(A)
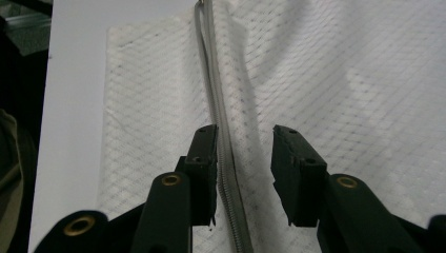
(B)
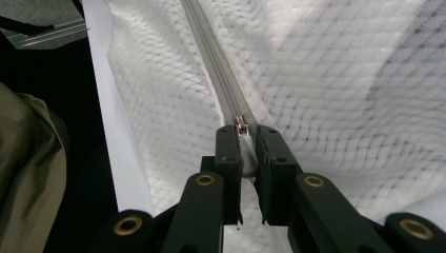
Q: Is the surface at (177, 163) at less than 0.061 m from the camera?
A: No.
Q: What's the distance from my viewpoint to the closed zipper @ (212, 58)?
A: 0.135 m.
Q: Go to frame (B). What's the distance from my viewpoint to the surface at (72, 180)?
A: 0.283 m.
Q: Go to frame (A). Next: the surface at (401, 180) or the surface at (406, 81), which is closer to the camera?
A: The surface at (401, 180).
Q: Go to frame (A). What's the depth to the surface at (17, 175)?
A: 0.249 m.
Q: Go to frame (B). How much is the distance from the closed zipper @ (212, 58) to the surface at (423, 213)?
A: 0.144 m.
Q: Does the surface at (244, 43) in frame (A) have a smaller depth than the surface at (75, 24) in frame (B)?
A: Yes.
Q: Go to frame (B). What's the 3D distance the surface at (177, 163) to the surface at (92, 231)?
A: 0.192 m.
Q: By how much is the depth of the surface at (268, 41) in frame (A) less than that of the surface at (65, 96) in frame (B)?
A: 0.168 m.
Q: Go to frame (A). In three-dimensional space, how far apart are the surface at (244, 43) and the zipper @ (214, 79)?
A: 0.037 m.
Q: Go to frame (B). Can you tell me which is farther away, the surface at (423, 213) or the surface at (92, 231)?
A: The surface at (92, 231).
